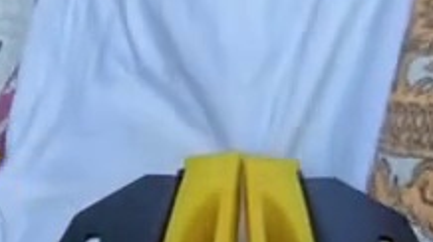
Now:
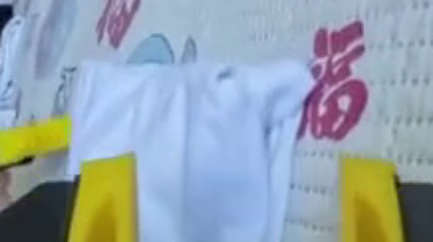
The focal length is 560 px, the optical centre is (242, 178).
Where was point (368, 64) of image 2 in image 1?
out of view
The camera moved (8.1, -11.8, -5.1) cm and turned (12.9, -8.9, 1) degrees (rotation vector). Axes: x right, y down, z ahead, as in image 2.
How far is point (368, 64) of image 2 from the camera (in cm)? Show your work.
In image 1: out of view, so can't triangulate
Depth by eye ≈ 20.1 cm
